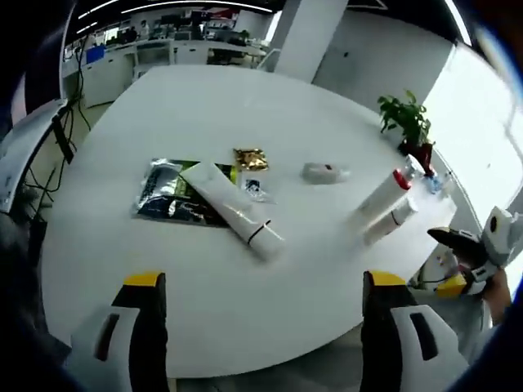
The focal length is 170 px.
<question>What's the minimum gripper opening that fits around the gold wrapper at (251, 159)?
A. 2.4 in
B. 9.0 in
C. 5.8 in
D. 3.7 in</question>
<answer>A</answer>
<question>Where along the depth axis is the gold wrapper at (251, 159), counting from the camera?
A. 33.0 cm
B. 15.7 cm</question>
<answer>A</answer>
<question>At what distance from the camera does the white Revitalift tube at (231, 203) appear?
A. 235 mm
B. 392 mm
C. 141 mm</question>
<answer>A</answer>
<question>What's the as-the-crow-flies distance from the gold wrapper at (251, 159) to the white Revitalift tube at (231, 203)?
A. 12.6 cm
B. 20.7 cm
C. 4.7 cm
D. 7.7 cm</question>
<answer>A</answer>
